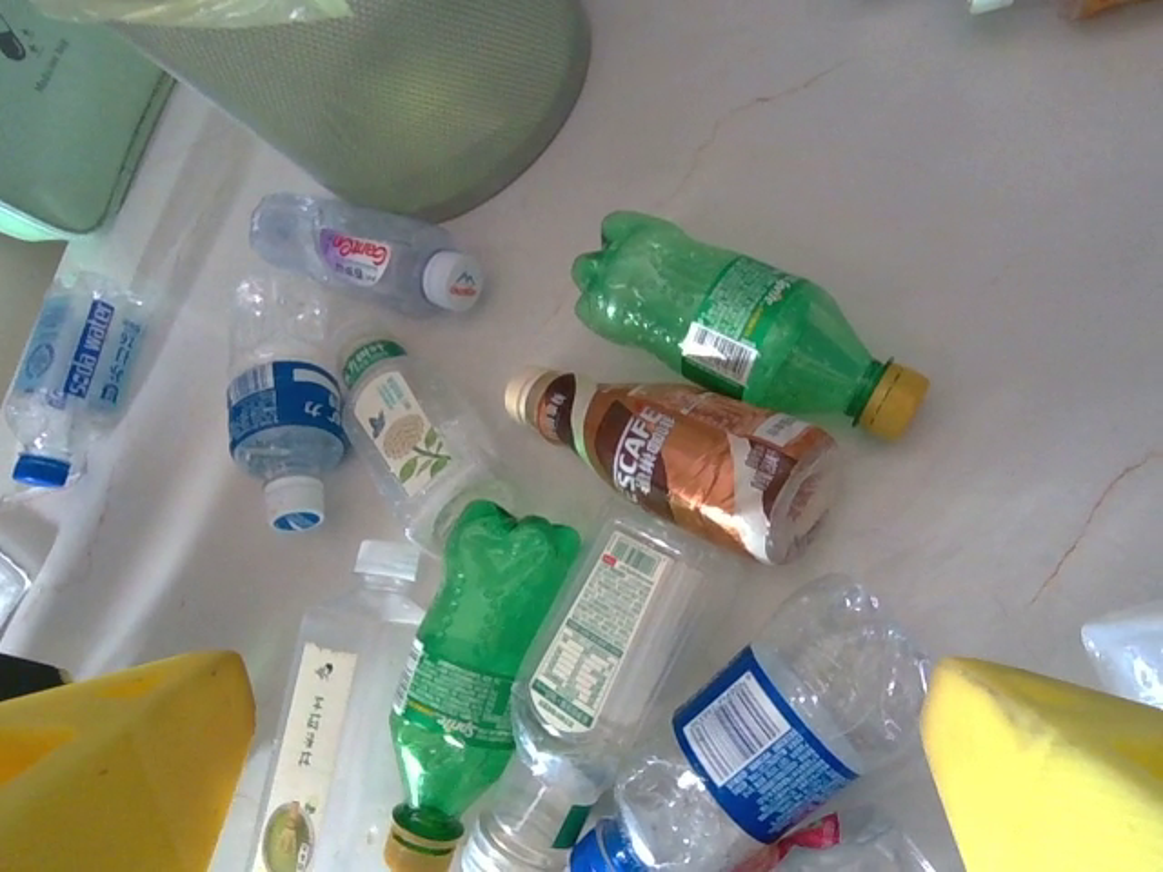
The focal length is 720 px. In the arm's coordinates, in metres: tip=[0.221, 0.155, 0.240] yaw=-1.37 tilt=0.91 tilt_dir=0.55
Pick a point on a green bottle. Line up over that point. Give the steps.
Green bottle: pixel (745, 327)
Where the gripper would land: (790, 701)
Offset right in the picture ≈ -0.004 m
Offset up in the picture ≈ 0.143 m
Picture right, in the arm's axes = (cos(yaw), sin(yaw)) = (cos(-1.37), sin(-1.37)) = (0.199, -0.980)
Picture up, in the arm's axes = (-sin(yaw), cos(yaw)) = (0.980, 0.199)
Move = offset right · picture right + offset up · picture up = -0.004 · (0.199, -0.980) + 0.143 · (0.980, 0.199) = (0.139, 0.032) m
Target = tip + move = (0.221, 0.155) + (0.139, 0.032) = (0.360, 0.187) m
Length of the move = √(0.139² + 0.032²) = 0.143 m
Lined up already (within 0.02 m)? 0.143 ≥ 0.02, so no
